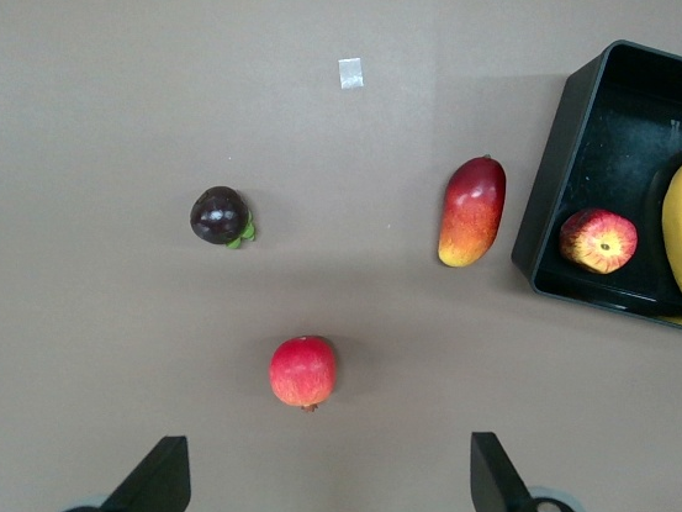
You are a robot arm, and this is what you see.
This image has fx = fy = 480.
Question: What's the camera's distance to the surface at (220, 246) in mm? Roughly is fine.
Answer: about 562 mm

Question: How far away from the viewer does the surface at (322, 501) sit in mm? Roughly is fine.
Answer: about 626 mm

Question: Depth estimate for the surface at (295, 388), please. [mm] Roughly is fine.
Answer: about 520 mm

